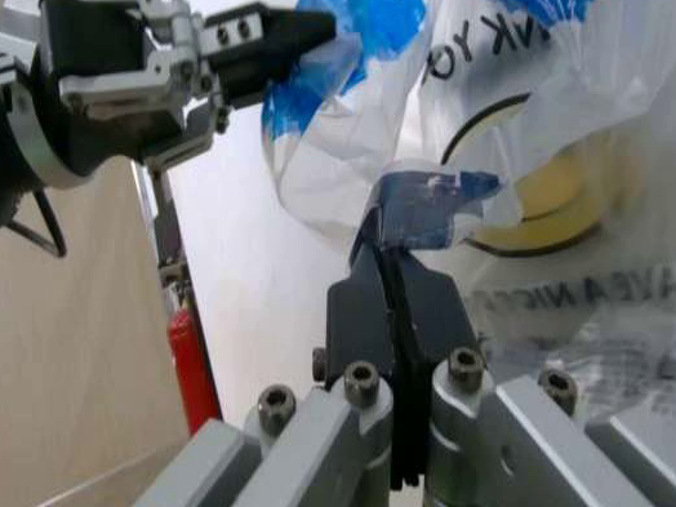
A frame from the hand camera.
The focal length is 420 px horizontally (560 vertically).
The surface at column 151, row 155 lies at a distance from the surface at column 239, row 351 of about 61.4 centimeters.
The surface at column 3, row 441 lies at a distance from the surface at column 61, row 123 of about 206.5 centimeters.
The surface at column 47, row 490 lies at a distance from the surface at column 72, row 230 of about 84.8 centimeters.
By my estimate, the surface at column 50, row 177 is 20.1 centimeters from the camera.
